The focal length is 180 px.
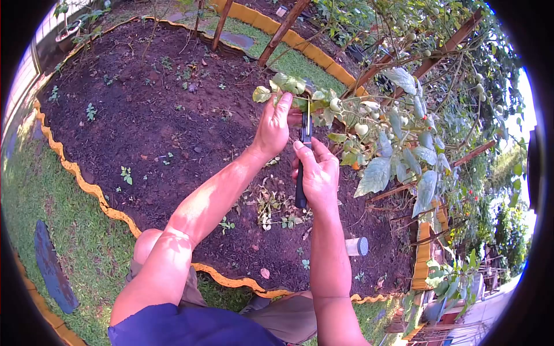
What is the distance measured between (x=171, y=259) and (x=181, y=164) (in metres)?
0.435

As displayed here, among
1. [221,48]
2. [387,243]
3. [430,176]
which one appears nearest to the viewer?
[430,176]

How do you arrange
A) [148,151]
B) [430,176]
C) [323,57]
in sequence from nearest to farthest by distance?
[430,176] < [148,151] < [323,57]

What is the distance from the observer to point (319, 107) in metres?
0.287

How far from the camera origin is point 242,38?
1.137 m

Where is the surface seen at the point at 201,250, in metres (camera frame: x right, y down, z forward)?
(-0.240, 0.279, 0.533)

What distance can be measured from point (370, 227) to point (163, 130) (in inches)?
53.19

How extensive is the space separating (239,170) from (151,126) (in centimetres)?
53.7

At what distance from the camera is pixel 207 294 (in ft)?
1.919

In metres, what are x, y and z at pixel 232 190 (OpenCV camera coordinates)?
(-0.070, 0.038, 0.315)

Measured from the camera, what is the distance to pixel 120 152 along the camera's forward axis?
488 mm

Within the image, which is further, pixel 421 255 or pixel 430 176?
pixel 421 255

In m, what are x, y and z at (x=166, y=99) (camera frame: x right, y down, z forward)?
(-0.474, -0.317, 0.656)

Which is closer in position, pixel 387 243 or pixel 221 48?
pixel 221 48

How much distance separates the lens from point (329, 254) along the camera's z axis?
28.7cm

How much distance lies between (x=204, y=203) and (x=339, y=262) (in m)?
0.277

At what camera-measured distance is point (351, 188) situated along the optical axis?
3.288ft

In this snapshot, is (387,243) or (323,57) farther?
(323,57)

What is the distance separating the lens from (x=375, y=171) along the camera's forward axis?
0.134 meters

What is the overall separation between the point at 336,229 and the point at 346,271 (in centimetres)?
10.9

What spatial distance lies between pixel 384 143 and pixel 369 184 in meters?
0.039

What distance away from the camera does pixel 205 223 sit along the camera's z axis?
0.315 meters

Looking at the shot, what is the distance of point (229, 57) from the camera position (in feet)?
2.823
